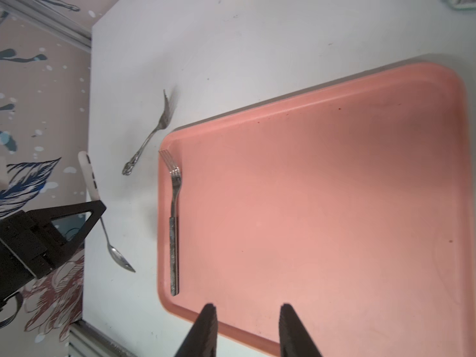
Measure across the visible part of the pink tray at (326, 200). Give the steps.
Physical size ≈ 38.5 cm
Edges: (157, 242), (472, 223)
Apparent size = √((472 − 157)² + (242 − 223)²) = 316 px
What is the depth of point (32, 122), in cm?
52.5
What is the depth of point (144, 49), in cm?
43.1
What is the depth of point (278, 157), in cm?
26.0
